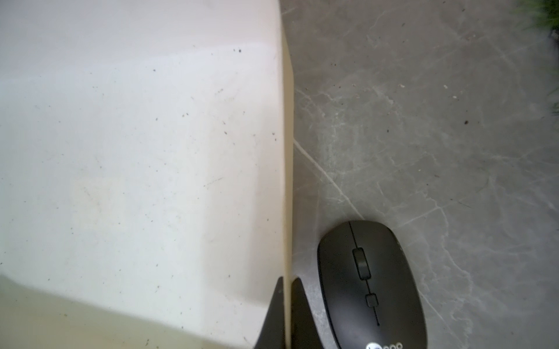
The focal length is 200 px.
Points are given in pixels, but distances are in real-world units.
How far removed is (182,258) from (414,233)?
0.520ft

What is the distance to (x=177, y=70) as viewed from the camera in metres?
0.125

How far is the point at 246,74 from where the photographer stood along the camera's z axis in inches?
4.65

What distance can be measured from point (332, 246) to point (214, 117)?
10.9 cm

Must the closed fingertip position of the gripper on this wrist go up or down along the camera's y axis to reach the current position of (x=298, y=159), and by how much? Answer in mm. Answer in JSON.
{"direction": "up", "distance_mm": 62}

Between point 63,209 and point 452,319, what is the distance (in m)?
0.287

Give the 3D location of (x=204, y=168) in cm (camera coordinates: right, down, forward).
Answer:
(-4.9, -0.4, 12.6)

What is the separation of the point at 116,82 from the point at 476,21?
0.245m

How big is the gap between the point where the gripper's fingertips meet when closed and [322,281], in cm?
4.5

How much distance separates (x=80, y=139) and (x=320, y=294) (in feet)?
0.667

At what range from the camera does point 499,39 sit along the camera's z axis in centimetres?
12.9

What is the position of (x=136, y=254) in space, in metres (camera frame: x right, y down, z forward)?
(-0.099, 0.050, 0.133)

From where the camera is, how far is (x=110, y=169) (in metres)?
0.136

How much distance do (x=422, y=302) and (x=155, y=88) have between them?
0.748 feet

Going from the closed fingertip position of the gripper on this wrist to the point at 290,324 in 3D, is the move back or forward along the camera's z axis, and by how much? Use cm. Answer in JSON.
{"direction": "back", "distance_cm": 2.4}

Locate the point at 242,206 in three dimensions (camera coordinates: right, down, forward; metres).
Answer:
(-0.024, 0.018, 0.122)

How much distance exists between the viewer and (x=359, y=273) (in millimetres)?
123

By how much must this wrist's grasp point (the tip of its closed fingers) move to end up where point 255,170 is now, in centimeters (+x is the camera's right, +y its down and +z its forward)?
(-1.7, -5.4, 2.5)

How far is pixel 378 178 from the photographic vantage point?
0.461ft

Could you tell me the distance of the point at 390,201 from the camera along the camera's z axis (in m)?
0.140

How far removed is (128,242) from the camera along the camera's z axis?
134 mm

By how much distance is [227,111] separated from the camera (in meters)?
0.122
